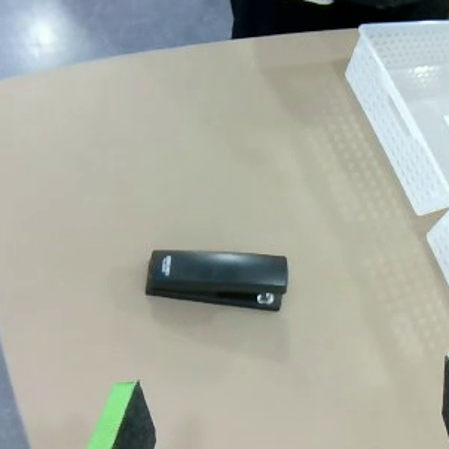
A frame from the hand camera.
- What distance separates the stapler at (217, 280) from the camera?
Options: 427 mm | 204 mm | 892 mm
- 427 mm
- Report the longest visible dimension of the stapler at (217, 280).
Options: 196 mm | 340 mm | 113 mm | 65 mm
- 113 mm
